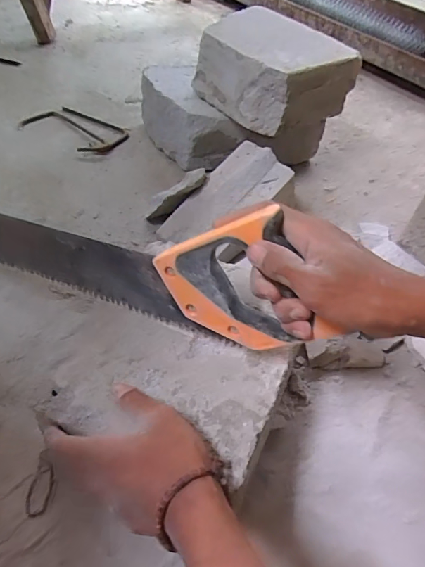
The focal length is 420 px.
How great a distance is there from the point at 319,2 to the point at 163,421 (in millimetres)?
1244

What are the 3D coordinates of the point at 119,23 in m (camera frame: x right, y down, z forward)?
(-0.266, -0.742, 1.201)

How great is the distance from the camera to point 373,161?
82.0cm

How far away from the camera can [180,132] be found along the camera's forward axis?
2.331ft

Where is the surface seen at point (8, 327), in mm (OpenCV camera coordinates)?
(-250, 54, 516)

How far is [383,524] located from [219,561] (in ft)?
0.819

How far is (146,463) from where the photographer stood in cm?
29.4

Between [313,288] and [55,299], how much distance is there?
38.0cm

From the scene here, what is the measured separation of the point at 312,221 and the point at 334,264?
1.64 inches

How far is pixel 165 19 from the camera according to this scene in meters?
1.259

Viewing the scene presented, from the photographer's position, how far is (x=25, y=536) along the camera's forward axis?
37.0 centimetres

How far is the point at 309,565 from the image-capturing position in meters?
0.380

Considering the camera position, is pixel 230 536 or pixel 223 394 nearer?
pixel 230 536

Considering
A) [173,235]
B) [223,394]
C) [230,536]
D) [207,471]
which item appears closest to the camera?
[230,536]

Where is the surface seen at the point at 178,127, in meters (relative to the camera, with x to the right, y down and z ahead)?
(-0.057, -0.263, 0.709)

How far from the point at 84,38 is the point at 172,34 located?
0.248 m

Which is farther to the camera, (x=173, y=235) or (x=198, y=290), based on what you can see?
(x=173, y=235)

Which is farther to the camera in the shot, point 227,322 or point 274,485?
point 274,485

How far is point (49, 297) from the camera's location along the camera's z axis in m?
0.546

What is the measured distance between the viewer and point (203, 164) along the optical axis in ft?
2.403

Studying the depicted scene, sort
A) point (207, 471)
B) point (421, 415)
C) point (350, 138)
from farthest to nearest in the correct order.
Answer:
point (350, 138) > point (421, 415) > point (207, 471)

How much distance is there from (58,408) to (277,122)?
0.500m

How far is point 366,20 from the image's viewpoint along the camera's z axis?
1076mm
